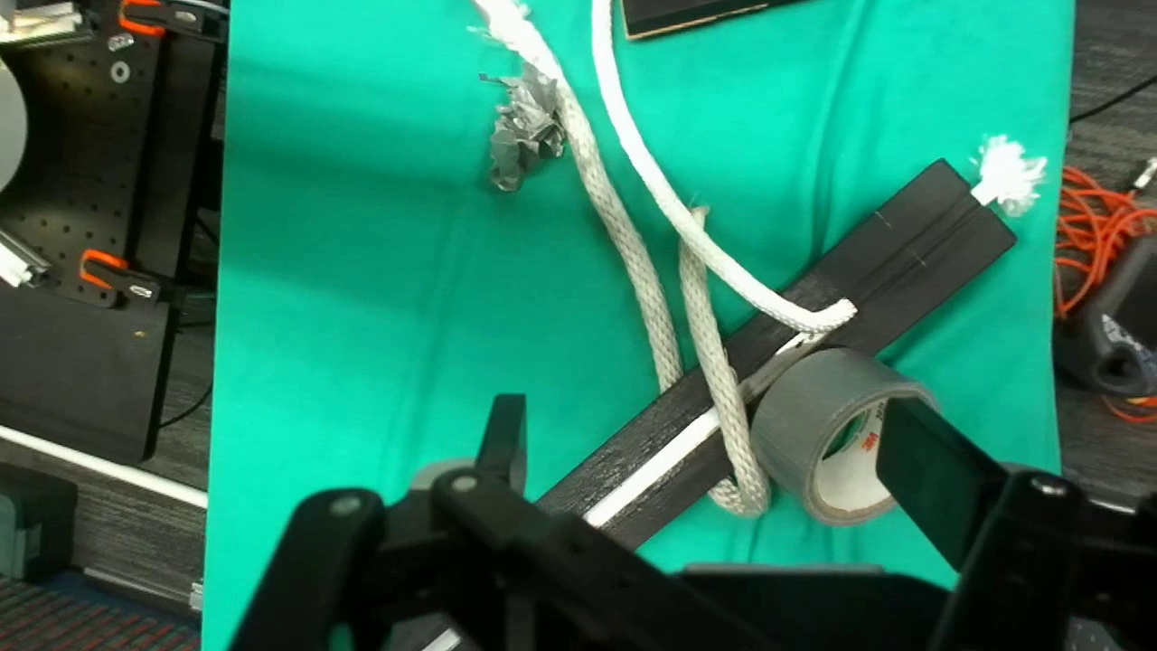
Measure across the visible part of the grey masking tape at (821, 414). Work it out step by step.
Actual size ≈ 9.5 cm
Opposite edges: (804, 506), (867, 356)
Size in the image = √((867 − 804)² + (506 − 356)²) = 163 px
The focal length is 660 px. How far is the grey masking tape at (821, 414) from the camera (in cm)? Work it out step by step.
Depth = focal length × actual size ÷ size in the image = 660 × 9.5 ÷ 163 = 38.5 cm
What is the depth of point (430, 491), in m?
0.113
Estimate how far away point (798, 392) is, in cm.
37.6
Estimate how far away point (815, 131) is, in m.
0.441
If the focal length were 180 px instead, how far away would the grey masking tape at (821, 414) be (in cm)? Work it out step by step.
Depth = focal length × actual size ÷ size in the image = 180 × 9.5 ÷ 163 = 10.5 cm
